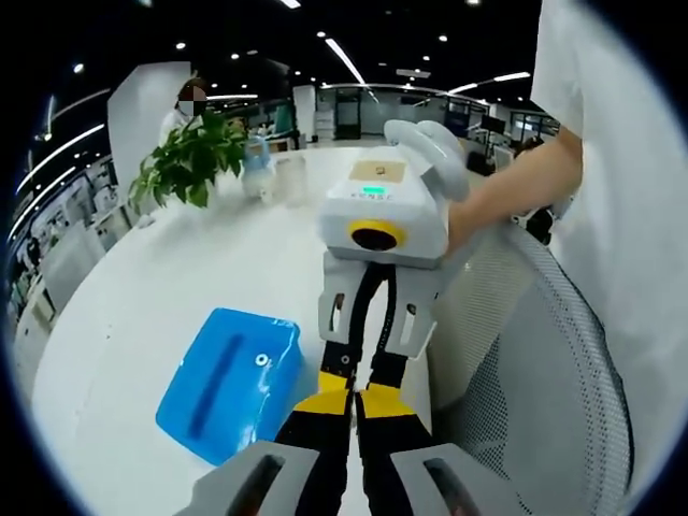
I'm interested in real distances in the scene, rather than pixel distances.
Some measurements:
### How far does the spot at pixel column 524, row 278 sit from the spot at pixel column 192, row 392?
0.393 meters.

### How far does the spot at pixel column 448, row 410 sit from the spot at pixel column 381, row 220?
0.255 meters.

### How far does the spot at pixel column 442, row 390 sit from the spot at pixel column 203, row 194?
0.669 meters.

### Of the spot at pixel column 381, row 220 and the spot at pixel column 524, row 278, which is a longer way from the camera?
The spot at pixel column 524, row 278.

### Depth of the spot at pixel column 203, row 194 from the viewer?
0.469 meters.

